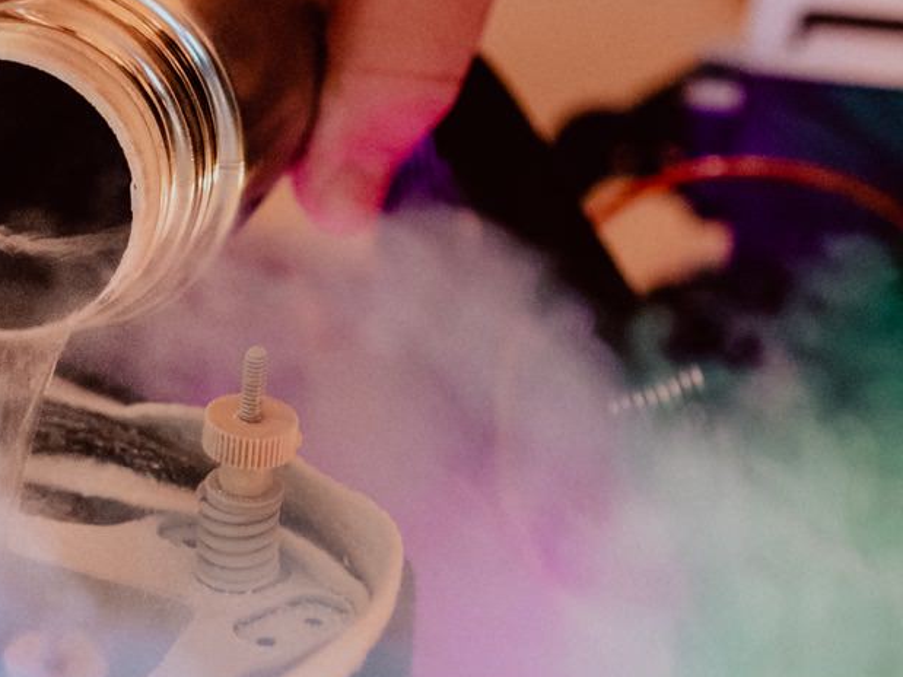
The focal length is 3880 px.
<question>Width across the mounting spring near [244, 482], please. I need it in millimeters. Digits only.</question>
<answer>12</answer>
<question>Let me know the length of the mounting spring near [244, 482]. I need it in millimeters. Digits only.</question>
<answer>38</answer>
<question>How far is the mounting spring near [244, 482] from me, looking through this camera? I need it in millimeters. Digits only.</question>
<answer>612</answer>
